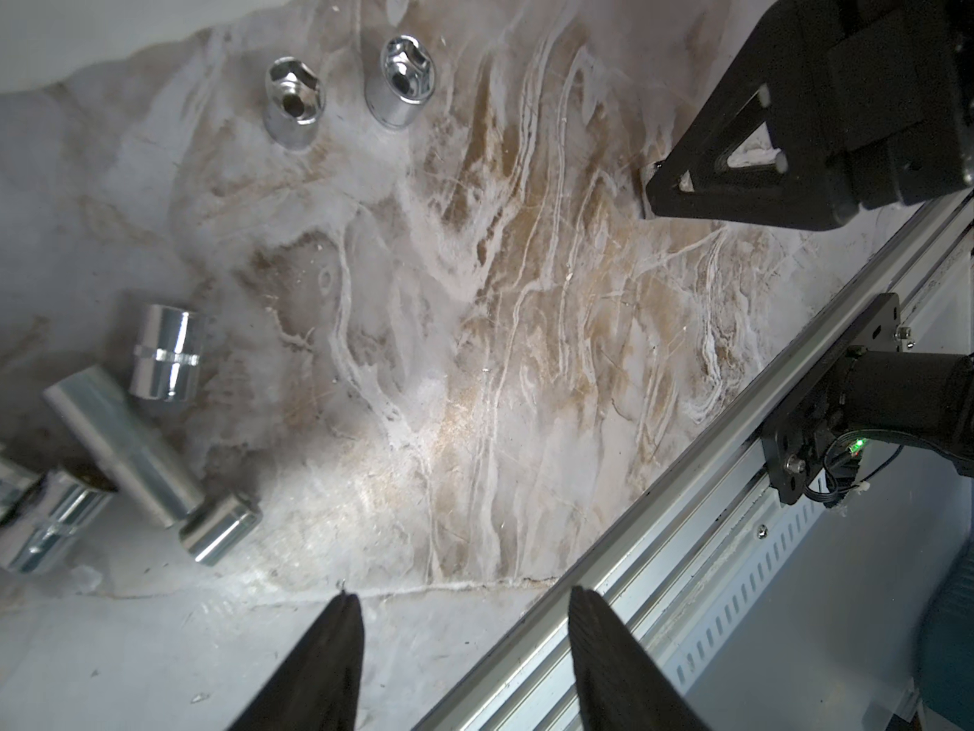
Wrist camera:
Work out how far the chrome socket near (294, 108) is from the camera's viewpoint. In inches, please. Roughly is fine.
5 inches.
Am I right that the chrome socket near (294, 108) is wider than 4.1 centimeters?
No.
